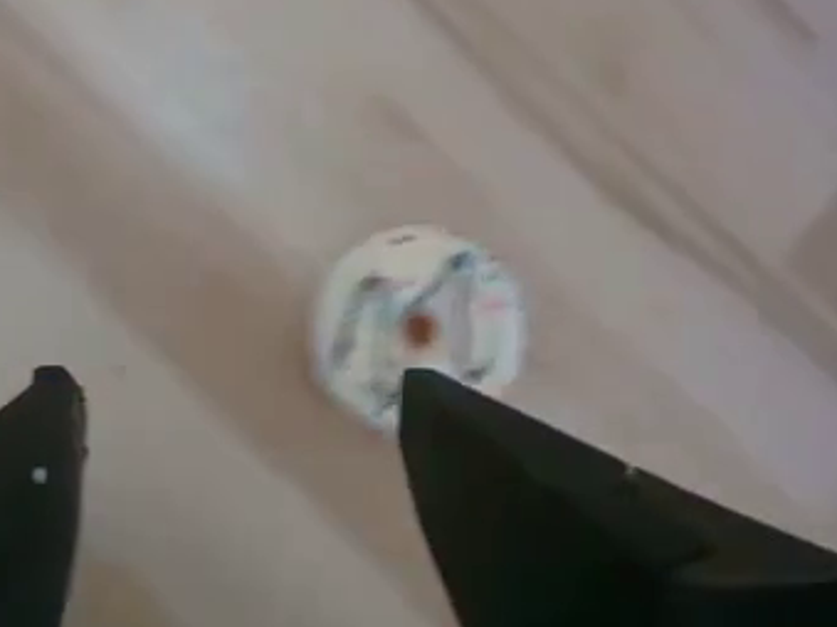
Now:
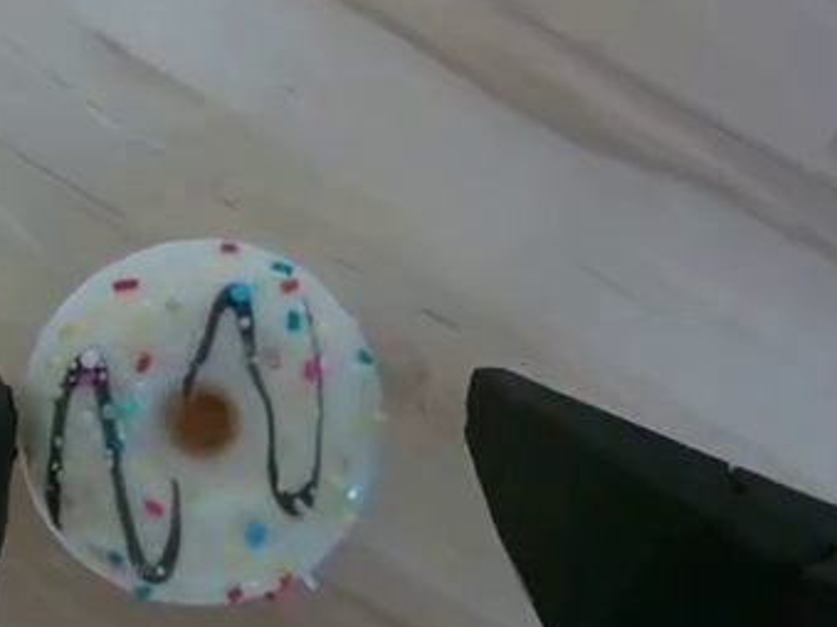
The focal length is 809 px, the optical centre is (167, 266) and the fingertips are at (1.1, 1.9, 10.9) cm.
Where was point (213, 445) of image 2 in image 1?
[423, 342]
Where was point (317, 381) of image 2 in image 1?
[495, 312]
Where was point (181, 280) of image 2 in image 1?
[431, 244]
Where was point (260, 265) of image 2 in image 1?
[475, 244]
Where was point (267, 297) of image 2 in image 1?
[479, 262]
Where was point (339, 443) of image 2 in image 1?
[500, 349]
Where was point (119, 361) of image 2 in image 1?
[388, 282]
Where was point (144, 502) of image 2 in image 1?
[387, 362]
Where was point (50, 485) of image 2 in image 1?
[339, 340]
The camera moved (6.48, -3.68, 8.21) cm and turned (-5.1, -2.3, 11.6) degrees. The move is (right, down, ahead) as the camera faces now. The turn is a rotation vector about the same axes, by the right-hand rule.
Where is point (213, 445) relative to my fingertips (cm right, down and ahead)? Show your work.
Match in image 1: (423, 342)
Lens distortion: small
Corrected for the turn = (423, 342) rotated by (5.1, 2.3, -11.6) degrees = (462, 214)
Parallax in x = 462 - 213 = 249 px
Pixels from centre = 462 - 167 = 295 px
Depth = (focal length · move right - pixels from centre · move ahead) / parallax = (809 · 6.48 - 295 · 8.21) / 249 = (5242.32 - 2421.95) / 249 = 2820.37 / 249 = 11.3 cm
Right of the camera = (x - centre x) · depth / focal length = (213 - 167) · 11.3 / 809 = 0.6 cm
Down from the camera = (y - centre y) · depth / focal length = (445 - 266) · 11.3 / 809 = 2.5 cm
From the fingertips = (right, down, depth) - fingertips = (0.6, 2.5, 11.3) - (1.1, 1.9, 10.9) = (-0.5, 0.6, 0.4) cm
Between the fingers? yes
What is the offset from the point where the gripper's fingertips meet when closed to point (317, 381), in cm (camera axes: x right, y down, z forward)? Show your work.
Match in image 1: (495, 312)
Lens distortion: small
Corrected for the turn = (495, 312) rotated by (5.1, 2.3, -11.6) degrees = (529, 169)
Parallax in x = 529 - 317 = 212 px
Pixels from centre = 529 - 167 = 362 px
Depth = (focal length · move right - pixels from centre · move ahead) / parallax = (809 · 6.48 - 362 · 8.21) / 212 = (5242.32 - 2972.02) / 212 = 2270.3 / 212 = 10.7 cm
Right of the camera = (x - centre x) · depth / focal length = (317 - 167) · 10.7 / 809 = 2.0 cm
Down from the camera = (y - centre y) · depth / focal length = (381 - 266) · 10.7 / 809 = 1.5 cm
From the fingertips = (right, down, depth) - fingertips = (2.0, 1.5, 10.7) - (1.1, 1.9, 10.9) = (0.9, -0.4, -0.2) cm
Between the fingers? yes
